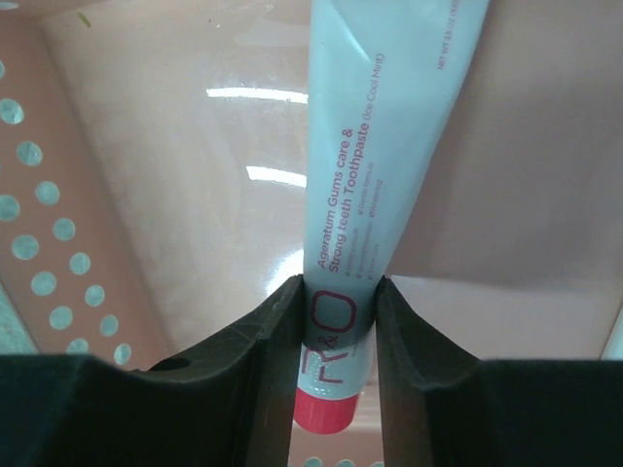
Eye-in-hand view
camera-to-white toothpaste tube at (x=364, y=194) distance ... 12 cm
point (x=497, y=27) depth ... 11 cm
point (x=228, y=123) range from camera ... 15 cm
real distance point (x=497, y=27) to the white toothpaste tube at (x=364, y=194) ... 6 cm
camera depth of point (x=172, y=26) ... 15 cm
